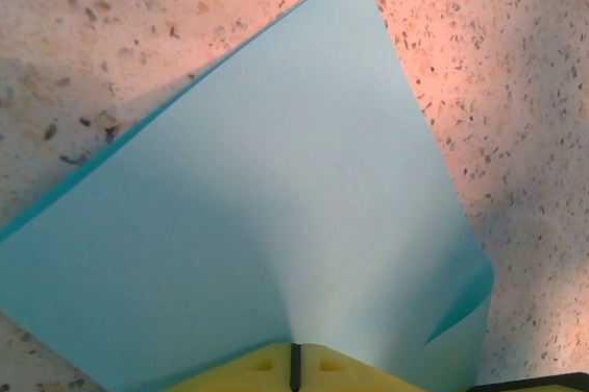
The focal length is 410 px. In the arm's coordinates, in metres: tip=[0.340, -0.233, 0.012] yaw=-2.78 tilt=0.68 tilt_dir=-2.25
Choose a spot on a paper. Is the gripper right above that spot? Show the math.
Paper: pixel (280, 205)
Spot straight below the gripper: (289, 360)
Offset right in the image ≈ -0.003 m
Offset up in the image ≈ 0.037 m
Image right, in the arm's axes = (cos(yaw), sin(yaw)) = (cos(-2.78), sin(-2.78)) = (-0.935, -0.354)
Image up, in the arm's axes = (-sin(yaw), cos(yaw)) = (0.354, -0.935)
Move = offset right × image right + offset up × image up = -0.003 × (-0.935, -0.354) + 0.037 × (0.354, -0.935) = (0.016, -0.034) m
Target = tip + move = (0.340, -0.233) + (0.016, -0.034) = (0.356, -0.267) m
Length of the move = √(0.016² + (-0.034)²) = 0.038 m
Lined up (within 0.02 m)? 0.038 ≥ 0.02, so no
